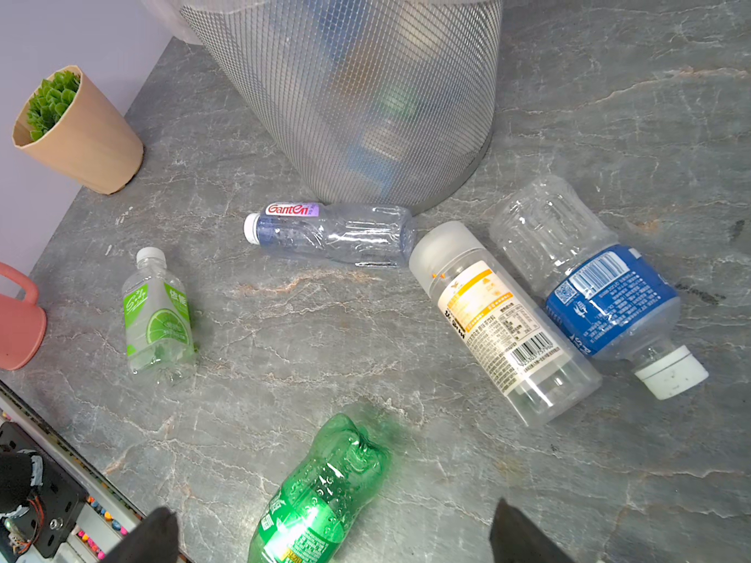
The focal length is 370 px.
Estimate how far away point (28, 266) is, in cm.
64.9
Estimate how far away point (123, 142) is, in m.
0.567
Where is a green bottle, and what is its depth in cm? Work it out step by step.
Pixel: (315, 508)
Edges: (267, 504), (335, 552)
Size in pixels = √((335 − 267)² + (552 − 504)²) = 83 px
Actual size ≈ 5.9 cm
Distance = focal length × actual size ÷ size in pixels = 370 × 5.9 ÷ 83 = 26.3 cm
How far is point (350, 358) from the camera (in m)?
0.355
